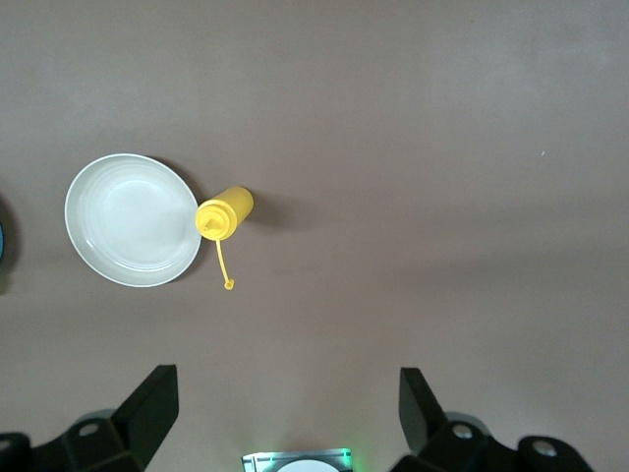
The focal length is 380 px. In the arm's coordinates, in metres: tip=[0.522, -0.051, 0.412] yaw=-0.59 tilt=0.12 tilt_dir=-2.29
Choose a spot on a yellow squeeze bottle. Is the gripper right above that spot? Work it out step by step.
Yellow squeeze bottle: pixel (221, 213)
Spot straight below the gripper: (310, 214)
Offset right in the picture ~ -0.093 m
Offset up in the picture ~ 0.028 m
Picture right, in the arm's axes = (cos(yaw), sin(yaw)) = (cos(-0.59), sin(-0.59)) = (0.831, -0.556)
Picture up, in the arm's axes = (-sin(yaw), cos(yaw)) = (0.556, 0.831)
Move = offset right * picture right + offset up * picture up = -0.093 * (0.831, -0.556) + 0.028 * (0.556, 0.831) = (-0.062, 0.075) m
New position = tip + move = (0.522, -0.051) + (-0.062, 0.075) = (0.460, 0.024) m
Distance to move = sqrt((-0.062)**2 + 0.075**2) = 0.097 m
Lined up (within 0.02 m)? 0.097 >= 0.02, so no
